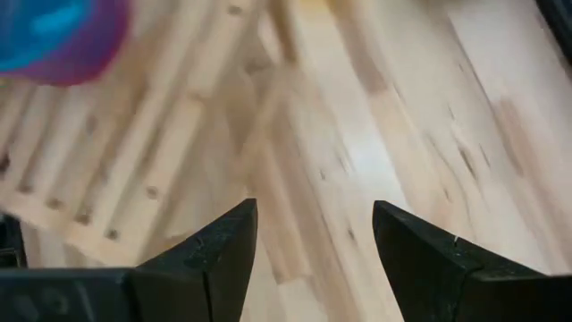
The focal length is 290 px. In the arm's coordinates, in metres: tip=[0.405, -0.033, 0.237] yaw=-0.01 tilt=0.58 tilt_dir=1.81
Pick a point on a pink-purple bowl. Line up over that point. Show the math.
Pink-purple bowl: at (85, 49)
Where the gripper would land: (331, 219)
Gap right in the image ≈ -0.146 m
Gap up in the image ≈ 0.103 m
Image right, in the arm's axes = (cos(yaw), sin(yaw)) = (cos(-0.01), sin(-0.01)) = (1.000, -0.010)
Image up, in the arm's axes = (-sin(yaw), cos(yaw)) = (0.010, 1.000)
Move = gap right * image right + gap up * image up = -0.146 * (1.000, -0.010) + 0.103 * (0.010, 1.000) = (-0.145, 0.104) m
Goal = tip + move = (0.405, -0.033) + (-0.145, 0.104) = (0.260, 0.071) m
Distance to move = sqrt((-0.145)^2 + 0.104^2) = 0.178 m
Lined up already (within 0.02 m)? 0.178 >= 0.02, so no
